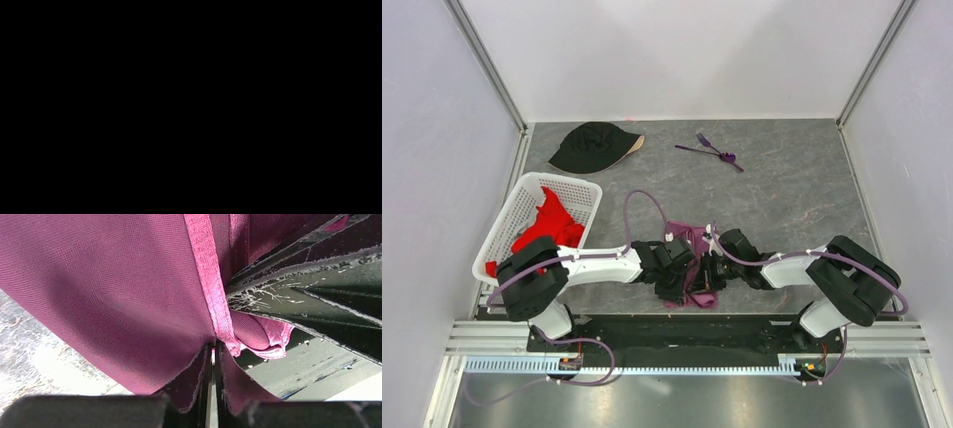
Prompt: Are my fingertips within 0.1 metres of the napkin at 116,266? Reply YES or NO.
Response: YES

